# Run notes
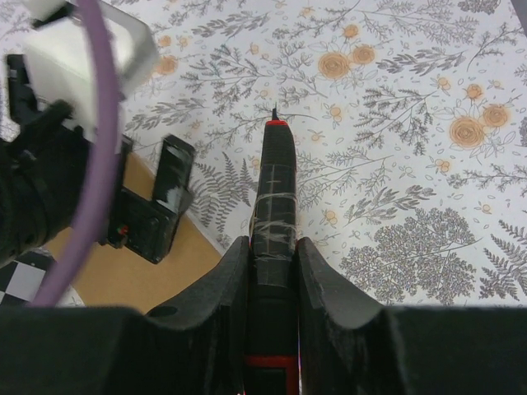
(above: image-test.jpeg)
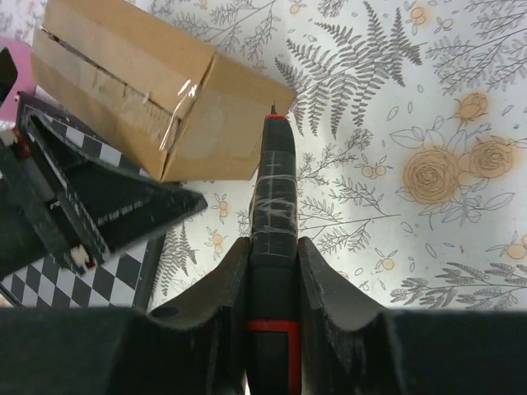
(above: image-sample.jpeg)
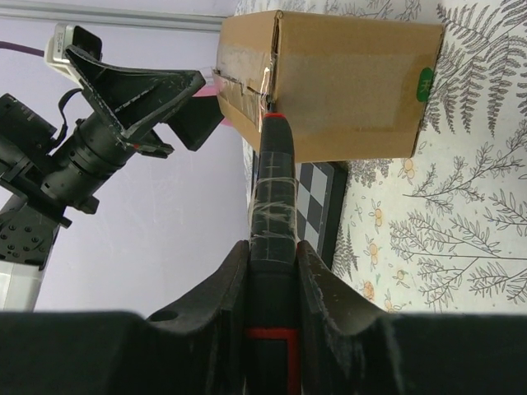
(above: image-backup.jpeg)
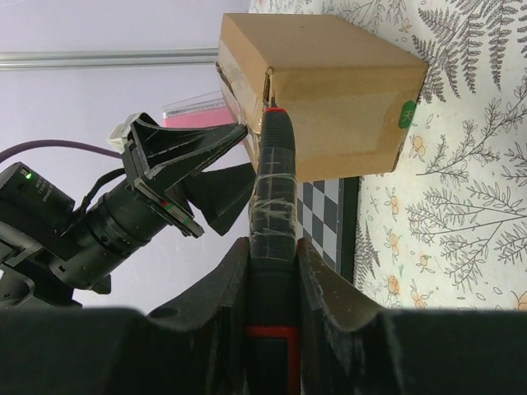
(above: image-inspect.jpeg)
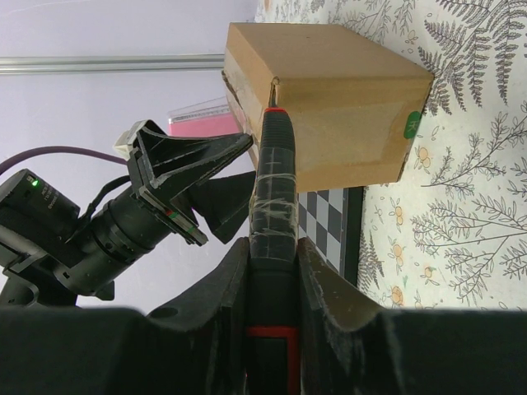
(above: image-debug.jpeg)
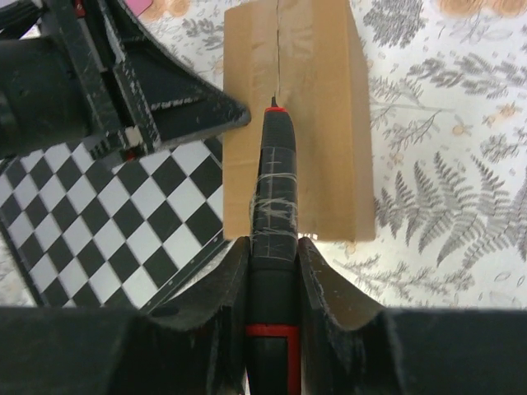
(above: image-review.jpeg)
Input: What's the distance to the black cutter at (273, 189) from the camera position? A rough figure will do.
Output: 14 cm
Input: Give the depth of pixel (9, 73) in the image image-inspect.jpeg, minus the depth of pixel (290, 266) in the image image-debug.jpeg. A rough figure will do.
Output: 75 cm
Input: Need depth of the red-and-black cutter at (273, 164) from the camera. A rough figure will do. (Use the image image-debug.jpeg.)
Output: 15 cm
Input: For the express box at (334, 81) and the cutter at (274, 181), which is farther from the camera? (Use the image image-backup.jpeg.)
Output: the express box
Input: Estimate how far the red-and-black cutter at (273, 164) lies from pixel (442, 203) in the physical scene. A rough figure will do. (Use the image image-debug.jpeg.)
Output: 16 cm
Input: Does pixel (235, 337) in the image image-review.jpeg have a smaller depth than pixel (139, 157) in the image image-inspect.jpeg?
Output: yep
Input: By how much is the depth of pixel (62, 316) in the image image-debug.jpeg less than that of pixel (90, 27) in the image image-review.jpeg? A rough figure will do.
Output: 16 cm
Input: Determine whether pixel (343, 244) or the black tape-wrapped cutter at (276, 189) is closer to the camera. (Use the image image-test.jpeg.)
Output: the black tape-wrapped cutter at (276, 189)
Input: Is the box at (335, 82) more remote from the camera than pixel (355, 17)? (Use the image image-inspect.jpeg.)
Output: nope
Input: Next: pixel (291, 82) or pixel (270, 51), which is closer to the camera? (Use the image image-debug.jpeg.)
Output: pixel (291, 82)
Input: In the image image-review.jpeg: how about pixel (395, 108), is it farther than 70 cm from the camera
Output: nope
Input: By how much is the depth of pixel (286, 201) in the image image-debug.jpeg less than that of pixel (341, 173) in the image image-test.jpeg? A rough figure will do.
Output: 28 cm
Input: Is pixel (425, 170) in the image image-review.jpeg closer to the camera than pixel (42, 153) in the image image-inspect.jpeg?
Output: yep
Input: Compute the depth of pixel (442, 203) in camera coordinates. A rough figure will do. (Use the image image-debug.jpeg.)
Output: 25 cm
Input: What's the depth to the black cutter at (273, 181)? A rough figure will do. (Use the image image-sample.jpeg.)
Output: 15 cm
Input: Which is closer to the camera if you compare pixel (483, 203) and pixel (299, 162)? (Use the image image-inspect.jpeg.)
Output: pixel (483, 203)
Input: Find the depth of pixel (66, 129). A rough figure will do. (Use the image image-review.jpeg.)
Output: 20 cm
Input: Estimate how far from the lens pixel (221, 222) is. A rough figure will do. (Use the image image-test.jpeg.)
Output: 42 cm
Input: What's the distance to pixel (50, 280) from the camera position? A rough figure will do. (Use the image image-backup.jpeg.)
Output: 82 cm
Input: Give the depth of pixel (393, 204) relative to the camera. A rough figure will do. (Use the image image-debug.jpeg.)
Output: 31 cm
